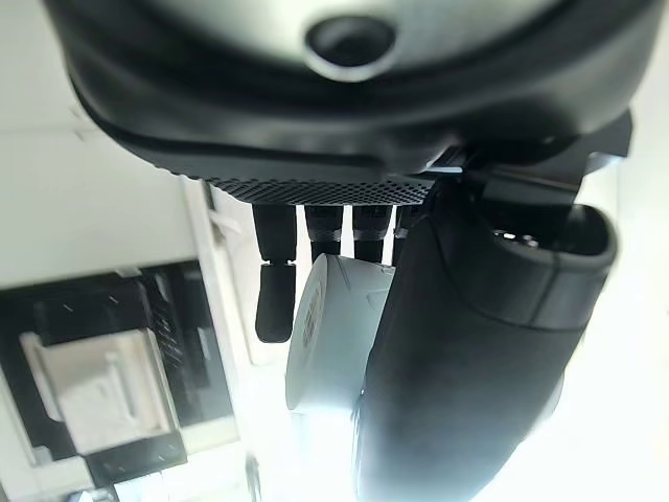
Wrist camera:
Question: What is the direct line distance between the surface at (239,432) and the surface at (433,441)?
Answer: About 44.7 inches

Question: How far does the camera sit from the surface at (364,426)?
Answer: About 3.2 inches

Question: Can you estimate how far the surface at (192,281) is from the surface at (28,213)?
Answer: About 16.5 inches

Question: For my depth test, please say which of the surface at (409,333) and the surface at (192,281) is the farther object.
Answer: The surface at (192,281)

Question: The surface at (28,213) and the surface at (239,432): which is further from the camera?
Answer: The surface at (239,432)

Question: How much distance separates the camera from the surface at (433,441)?
Answer: About 2.7 inches

Question: Q: distance between the surface at (364,426) and the surface at (409,333)?
Answer: About 1.3 inches

Question: Estimate the camera's range to the surface at (342,424).
Answer: About 4.1 inches

